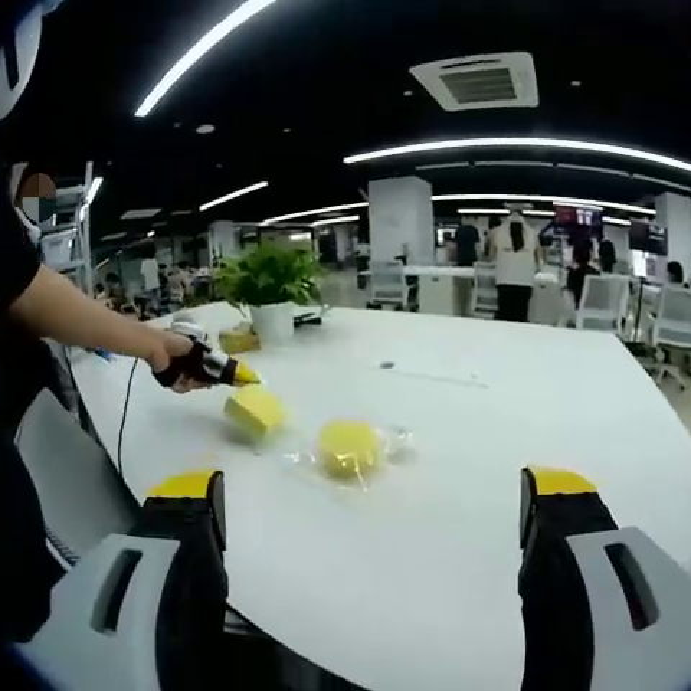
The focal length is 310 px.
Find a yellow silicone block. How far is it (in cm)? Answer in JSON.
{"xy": [347, 445], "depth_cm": 37.8}
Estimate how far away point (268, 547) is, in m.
0.251
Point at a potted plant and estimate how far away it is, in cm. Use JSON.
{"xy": [271, 279], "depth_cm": 86.7}
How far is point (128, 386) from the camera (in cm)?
61.7
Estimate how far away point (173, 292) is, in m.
4.499
